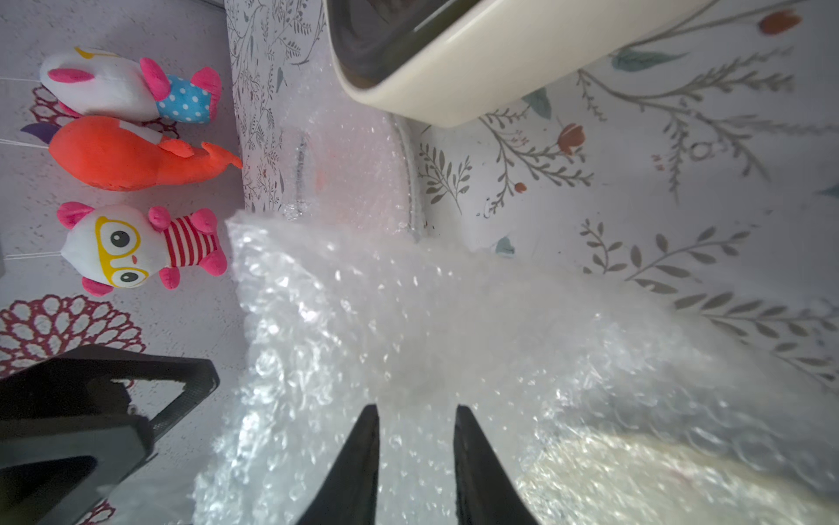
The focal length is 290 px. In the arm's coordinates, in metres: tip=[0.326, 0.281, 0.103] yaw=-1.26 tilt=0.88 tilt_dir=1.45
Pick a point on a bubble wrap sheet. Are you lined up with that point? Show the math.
Bubble wrap sheet: pixel (595, 385)
Where the gripper would land if it went straight down: (544, 345)
Offset right in the image ≈ 0.025 m
Offset up in the image ≈ -0.010 m
Image right, in the arm's axes = (cos(yaw), sin(yaw)) = (cos(-1.26), sin(-1.26)) = (0.306, -0.952)
Image up, in the arm's axes = (-sin(yaw), cos(yaw)) = (0.952, 0.306)
Move = offset right × image right + offset up × image up = 0.025 × (0.306, -0.952) + (-0.010) × (0.952, 0.306) = (-0.002, -0.027) m
Target = tip + move = (0.326, 0.281) + (-0.002, -0.027) = (0.324, 0.254) m
Length of the move = √((-0.002)² + (-0.027)²) = 0.027 m
Lined up (within 0.02 m)? 0.027 ≥ 0.02, so no
